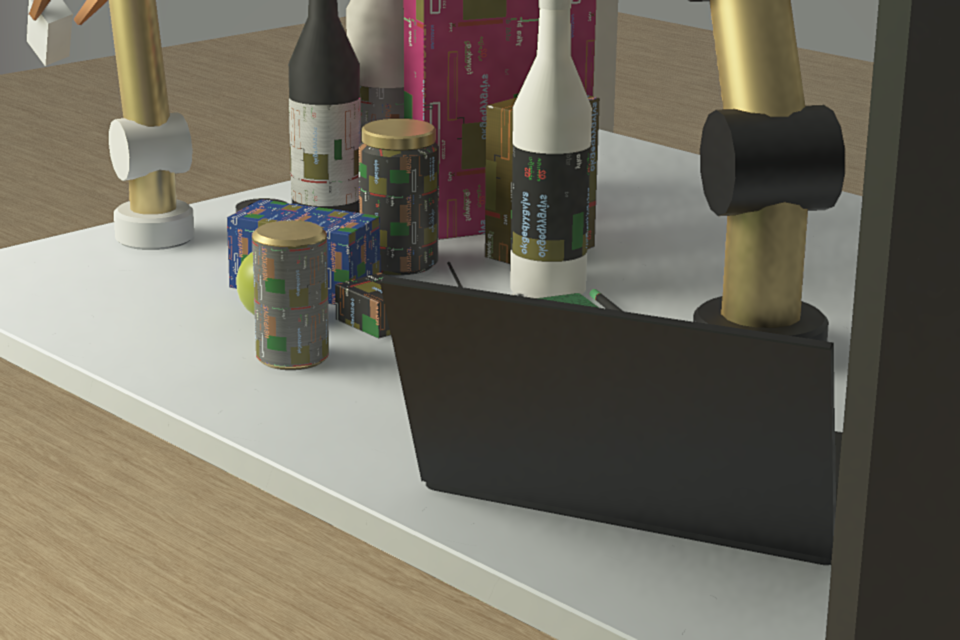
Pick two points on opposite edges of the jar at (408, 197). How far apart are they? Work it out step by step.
Actual size: about 8.0 cm
Opposite edges: (359, 197), (438, 197)
Size in pixels = 438 - 359 = 79 px
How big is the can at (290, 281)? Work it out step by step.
Actual size: about 13.3 cm
Opposite edges: (288, 220), (293, 369)
Size in pixels = sqrt((293 - 288)^2 + (369 - 220)^2) = 149 px
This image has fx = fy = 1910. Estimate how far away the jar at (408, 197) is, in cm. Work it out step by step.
Distance = focal length * actual size / size in pixels = 1910 * 8.0 / 79 = 193.4 cm
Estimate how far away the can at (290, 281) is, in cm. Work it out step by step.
Distance = focal length * actual size / size in pixels = 1910 * 13.3 / 149 = 170.5 cm
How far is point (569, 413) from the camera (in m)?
1.36
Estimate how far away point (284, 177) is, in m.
5.44
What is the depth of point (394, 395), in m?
1.65
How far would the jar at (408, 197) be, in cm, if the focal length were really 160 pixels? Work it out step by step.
Distance = focal length * actual size / size in pixels = 160 * 8.0 / 79 = 16.2 cm
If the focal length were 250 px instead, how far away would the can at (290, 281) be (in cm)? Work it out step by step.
Distance = focal length * actual size / size in pixels = 250 * 13.3 / 149 = 22.3 cm
